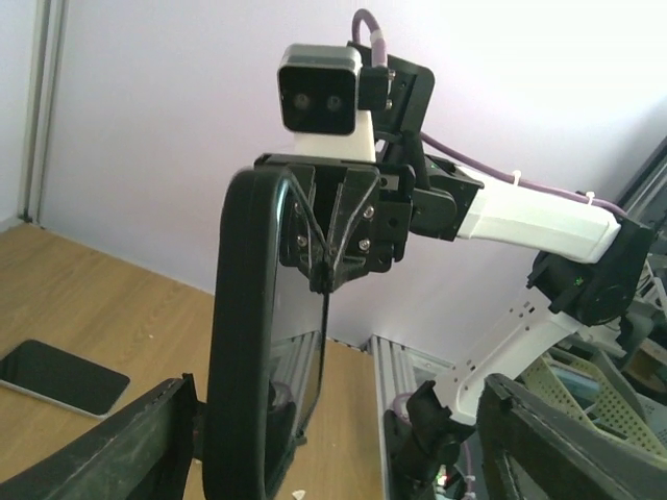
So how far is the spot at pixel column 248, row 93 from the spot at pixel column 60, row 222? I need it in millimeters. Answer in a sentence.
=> The spot at pixel column 60, row 222 lies at a distance from the spot at pixel column 248, row 93 of about 461 mm.
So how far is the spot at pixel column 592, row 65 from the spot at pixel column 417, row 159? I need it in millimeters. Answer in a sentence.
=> The spot at pixel column 417, row 159 lies at a distance from the spot at pixel column 592, row 65 of about 527 mm.
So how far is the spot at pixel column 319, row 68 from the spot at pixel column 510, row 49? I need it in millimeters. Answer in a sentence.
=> The spot at pixel column 510, row 49 lies at a distance from the spot at pixel column 319, row 68 of about 566 mm.
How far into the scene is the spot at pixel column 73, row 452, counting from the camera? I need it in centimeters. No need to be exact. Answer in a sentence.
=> The range from the camera to the spot at pixel column 73, row 452 is 6 cm.
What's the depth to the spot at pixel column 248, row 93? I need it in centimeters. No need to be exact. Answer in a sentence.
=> The camera sees the spot at pixel column 248, row 93 at a depth of 69 cm.
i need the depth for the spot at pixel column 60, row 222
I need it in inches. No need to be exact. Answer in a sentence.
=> The distance between the lens and the spot at pixel column 60, row 222 is 32 in.
